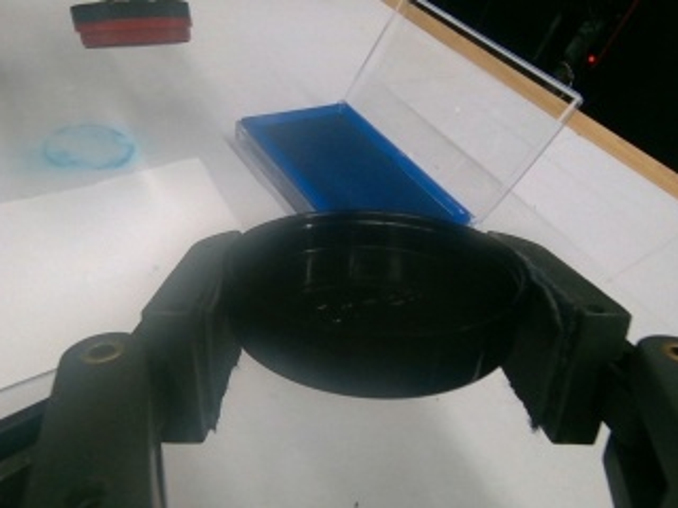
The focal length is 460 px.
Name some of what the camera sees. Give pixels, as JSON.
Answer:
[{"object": "round black cap", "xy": [376, 303]}]

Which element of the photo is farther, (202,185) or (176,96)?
(176,96)

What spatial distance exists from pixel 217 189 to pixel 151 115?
85 mm

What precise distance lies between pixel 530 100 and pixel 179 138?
0.21 m

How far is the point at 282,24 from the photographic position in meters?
0.45

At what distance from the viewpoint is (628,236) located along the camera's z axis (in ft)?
1.06

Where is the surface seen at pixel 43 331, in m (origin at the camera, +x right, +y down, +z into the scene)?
(-0.118, 0.031, 0.179)

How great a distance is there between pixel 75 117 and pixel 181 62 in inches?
4.22

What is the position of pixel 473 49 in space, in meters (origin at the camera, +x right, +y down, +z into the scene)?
(0.081, -0.124, 0.279)

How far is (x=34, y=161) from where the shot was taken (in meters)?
0.24

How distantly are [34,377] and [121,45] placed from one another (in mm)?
145

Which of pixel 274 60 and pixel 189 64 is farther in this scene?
pixel 274 60

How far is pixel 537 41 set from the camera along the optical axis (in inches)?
61.83

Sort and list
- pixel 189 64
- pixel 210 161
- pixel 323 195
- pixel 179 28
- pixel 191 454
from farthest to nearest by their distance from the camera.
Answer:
pixel 189 64 > pixel 210 161 > pixel 323 195 > pixel 179 28 > pixel 191 454

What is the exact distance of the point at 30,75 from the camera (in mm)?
299

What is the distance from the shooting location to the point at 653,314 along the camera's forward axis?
10.71 inches

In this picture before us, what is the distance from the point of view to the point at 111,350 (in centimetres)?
6.6

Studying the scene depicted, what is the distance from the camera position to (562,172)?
14.43 inches
